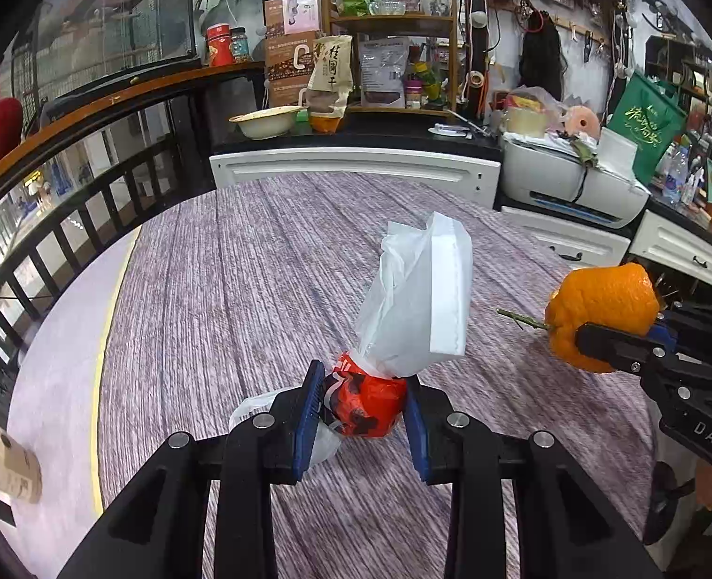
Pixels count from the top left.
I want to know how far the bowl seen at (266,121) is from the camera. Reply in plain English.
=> 61.1 centimeters from the camera.
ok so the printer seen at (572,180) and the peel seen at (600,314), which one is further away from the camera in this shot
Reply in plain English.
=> The printer is further away.
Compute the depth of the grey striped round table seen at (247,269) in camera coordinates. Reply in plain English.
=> Estimated at 30.0 centimeters.
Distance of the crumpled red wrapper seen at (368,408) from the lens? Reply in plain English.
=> Roughly 9.4 centimeters.
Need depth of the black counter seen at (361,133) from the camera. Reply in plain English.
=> Estimated at 59.9 centimeters.
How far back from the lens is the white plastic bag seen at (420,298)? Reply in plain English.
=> It's 7.3 centimeters away.
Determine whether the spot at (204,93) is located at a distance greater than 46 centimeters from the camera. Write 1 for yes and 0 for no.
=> 1
